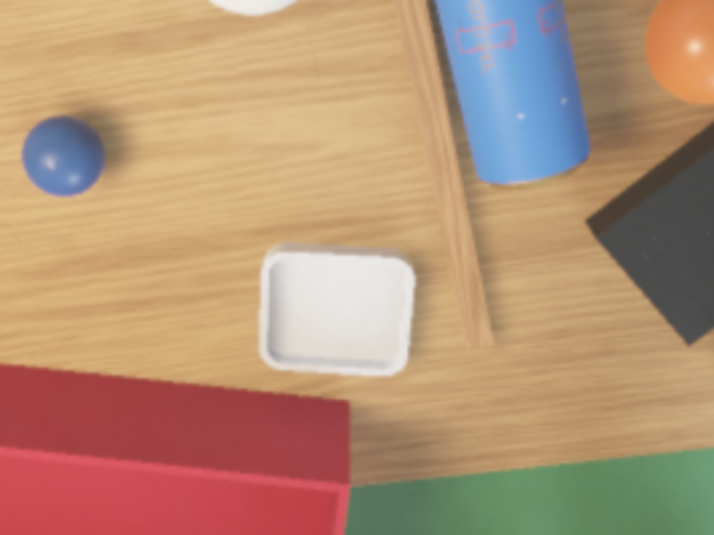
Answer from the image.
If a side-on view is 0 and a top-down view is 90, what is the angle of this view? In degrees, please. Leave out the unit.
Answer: 68
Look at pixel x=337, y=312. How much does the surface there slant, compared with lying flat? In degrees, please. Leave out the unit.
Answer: 0
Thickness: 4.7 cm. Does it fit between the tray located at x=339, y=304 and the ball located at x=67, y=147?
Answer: yes
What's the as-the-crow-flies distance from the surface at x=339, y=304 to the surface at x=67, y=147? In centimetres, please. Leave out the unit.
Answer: 16.1
